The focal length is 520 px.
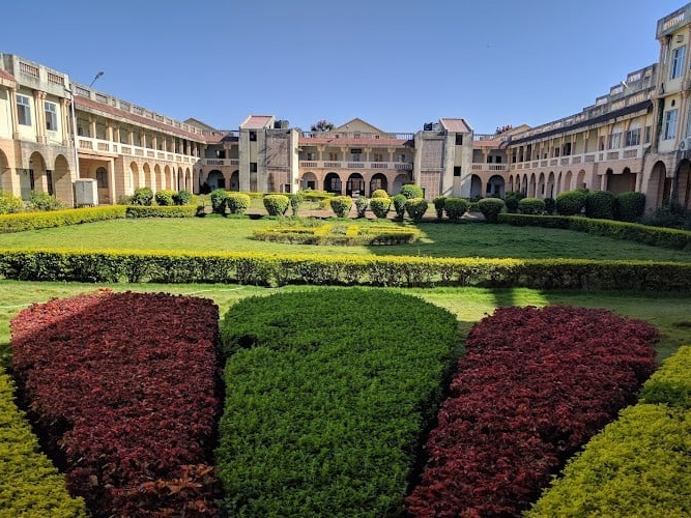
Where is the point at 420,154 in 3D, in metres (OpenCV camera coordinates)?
(6.80, -9.49, 47.54)

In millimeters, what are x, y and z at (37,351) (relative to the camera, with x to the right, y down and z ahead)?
(-2990, 901, 5067)

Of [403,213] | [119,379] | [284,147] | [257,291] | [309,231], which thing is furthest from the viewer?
[284,147]

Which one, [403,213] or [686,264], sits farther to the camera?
[403,213]

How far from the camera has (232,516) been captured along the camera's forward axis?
9.81 feet

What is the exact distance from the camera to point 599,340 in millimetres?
5608

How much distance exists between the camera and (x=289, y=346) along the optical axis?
528cm

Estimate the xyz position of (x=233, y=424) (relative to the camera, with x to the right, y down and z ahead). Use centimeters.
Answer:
(-79, 117, 369)

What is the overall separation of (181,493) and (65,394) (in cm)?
173

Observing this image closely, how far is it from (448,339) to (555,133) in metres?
37.5

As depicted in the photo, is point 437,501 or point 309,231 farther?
point 309,231

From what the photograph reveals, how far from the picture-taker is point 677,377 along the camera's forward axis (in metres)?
4.51

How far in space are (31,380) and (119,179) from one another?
31408 millimetres

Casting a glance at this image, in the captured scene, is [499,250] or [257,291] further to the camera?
[499,250]

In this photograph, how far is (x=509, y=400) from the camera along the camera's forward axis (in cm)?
406

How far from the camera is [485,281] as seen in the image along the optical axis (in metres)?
10.8

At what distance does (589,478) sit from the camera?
295 cm

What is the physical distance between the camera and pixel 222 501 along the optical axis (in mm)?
3064

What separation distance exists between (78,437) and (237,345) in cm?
214

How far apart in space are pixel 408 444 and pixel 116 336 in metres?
3.39

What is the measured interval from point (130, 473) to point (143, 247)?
12.8 m

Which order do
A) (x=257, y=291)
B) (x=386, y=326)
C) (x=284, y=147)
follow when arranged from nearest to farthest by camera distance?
(x=386, y=326) → (x=257, y=291) → (x=284, y=147)

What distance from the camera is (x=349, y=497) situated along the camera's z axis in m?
3.01
